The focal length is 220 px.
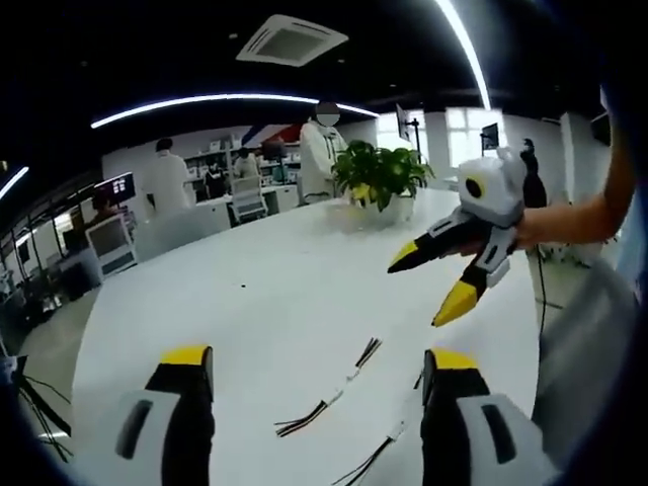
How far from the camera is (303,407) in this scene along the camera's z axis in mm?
197

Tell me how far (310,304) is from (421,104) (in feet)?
20.21

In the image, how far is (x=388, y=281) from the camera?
429mm

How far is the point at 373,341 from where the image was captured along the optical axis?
11.25 inches

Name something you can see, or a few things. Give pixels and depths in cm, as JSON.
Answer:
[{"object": "white table", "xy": [253, 305], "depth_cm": 39.9}]

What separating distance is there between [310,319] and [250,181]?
10.205 ft

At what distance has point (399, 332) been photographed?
0.29 m

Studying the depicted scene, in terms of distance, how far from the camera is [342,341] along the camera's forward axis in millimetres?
294

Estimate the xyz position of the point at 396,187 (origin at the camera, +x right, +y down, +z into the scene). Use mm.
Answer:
(261, -222, 698)

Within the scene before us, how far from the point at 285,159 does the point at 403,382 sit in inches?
199.16

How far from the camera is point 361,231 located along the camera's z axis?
0.74 meters

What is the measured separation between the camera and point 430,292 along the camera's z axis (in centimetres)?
37.3

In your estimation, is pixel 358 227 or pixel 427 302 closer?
pixel 427 302

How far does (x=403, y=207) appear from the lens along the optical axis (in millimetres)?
724

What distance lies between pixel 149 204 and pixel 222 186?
285.9 centimetres

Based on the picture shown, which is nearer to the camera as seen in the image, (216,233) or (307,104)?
(216,233)

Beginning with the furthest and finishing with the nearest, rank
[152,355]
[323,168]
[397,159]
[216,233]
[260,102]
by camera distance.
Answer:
[260,102] → [323,168] → [216,233] → [397,159] → [152,355]

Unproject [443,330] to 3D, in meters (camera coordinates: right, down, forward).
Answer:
(0.189, 0.123, 0.277)
